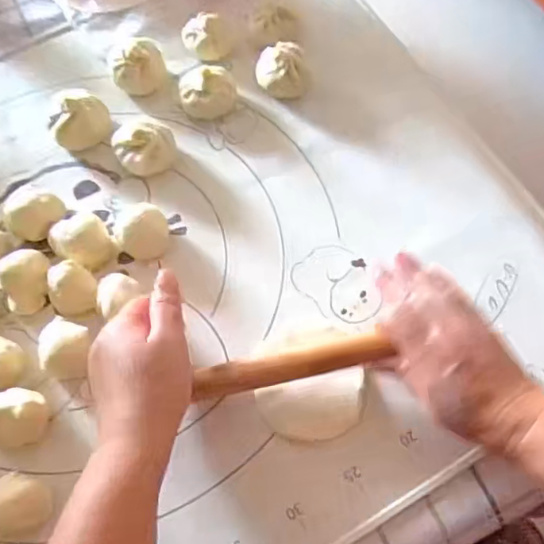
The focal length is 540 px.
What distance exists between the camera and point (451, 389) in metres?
0.35

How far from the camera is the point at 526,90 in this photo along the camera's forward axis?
4.095 ft

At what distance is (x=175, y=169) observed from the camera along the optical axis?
1.729ft

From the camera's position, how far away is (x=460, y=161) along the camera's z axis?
516mm

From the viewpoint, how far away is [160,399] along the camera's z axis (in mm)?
326

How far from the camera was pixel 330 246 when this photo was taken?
481 mm

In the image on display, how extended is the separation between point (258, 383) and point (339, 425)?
69mm

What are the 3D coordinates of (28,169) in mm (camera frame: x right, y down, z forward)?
(-231, -95, 552)

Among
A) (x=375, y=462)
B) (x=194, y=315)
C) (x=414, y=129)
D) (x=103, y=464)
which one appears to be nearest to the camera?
(x=103, y=464)

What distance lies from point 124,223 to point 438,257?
0.890 ft

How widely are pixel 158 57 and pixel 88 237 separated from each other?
0.21 meters

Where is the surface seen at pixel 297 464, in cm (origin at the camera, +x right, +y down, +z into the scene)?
(1.9, 14.4, 39.3)

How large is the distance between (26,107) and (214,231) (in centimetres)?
23.9

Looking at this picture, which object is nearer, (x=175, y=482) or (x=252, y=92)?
(x=175, y=482)

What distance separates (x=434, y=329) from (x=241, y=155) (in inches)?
10.45

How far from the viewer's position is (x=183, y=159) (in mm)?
531

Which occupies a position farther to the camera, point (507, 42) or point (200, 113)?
point (507, 42)

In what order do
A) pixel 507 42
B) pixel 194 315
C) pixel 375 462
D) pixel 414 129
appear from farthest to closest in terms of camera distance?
pixel 507 42 > pixel 414 129 > pixel 194 315 > pixel 375 462

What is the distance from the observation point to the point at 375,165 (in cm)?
51.6

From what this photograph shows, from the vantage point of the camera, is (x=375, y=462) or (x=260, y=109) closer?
(x=375, y=462)

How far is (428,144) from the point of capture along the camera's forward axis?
20.81 inches

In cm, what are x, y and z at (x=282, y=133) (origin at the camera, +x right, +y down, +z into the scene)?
(1.1, -12.9, 53.9)

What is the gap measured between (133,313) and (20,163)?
0.27m
